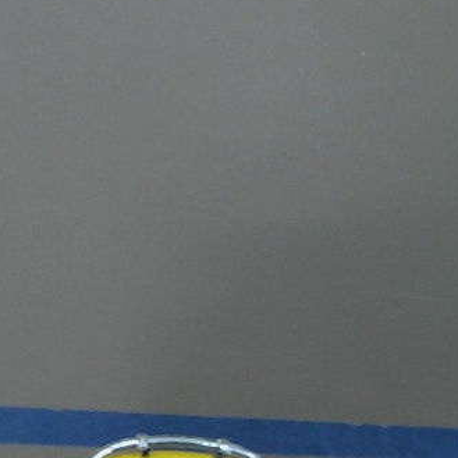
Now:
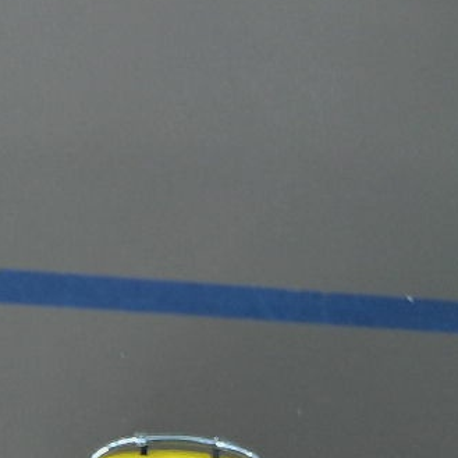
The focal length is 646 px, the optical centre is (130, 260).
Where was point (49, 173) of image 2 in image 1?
[108, 302]
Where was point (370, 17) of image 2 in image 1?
[436, 118]
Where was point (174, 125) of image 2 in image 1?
[233, 246]
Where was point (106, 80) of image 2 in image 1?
[164, 198]
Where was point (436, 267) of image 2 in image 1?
out of view
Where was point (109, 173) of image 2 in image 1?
[168, 300]
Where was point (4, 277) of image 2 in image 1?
[66, 416]
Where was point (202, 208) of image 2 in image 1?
[262, 335]
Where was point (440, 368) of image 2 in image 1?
out of view
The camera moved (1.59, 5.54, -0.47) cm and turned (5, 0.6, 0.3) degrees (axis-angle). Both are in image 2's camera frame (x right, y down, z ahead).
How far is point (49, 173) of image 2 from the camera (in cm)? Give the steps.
Same point in image 1: (108, 302)
Lens distortion: small
Without the rotation = (108, 302) rotated by (-5, -0.6, -0.3) degrees = (101, 359)
Disparity in y = 359 - 173 = 186 px
Pixels from centre = 359 - 260 = 99 px
Depth = (focal length * move down - pixels from centre * move ahead) / disparity = (646 * 5.54 - 99 * (-0.47)) / 186 = (3578.84 - (-46.53)) / 186 = 3625.37 / 186 = 19.5 cm
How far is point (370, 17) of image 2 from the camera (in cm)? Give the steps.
Same point in image 1: (436, 118)
Lens distortion: small
Without the rotation = (436, 118) rotated by (-5, -0.6, -0.3) degrees = (423, 175)
Disparity in y = 175 - 17 = 158 px
Pixels from centre = 175 - 260 = -85 px
Depth = (focal length * move down - pixels from centre * move ahead) / disparity = (646 * 5.54 - (-85) * (-0.47)) / 158 = (3578.84 - 39.95) / 158 = 3538.89 / 158 = 22.4 cm
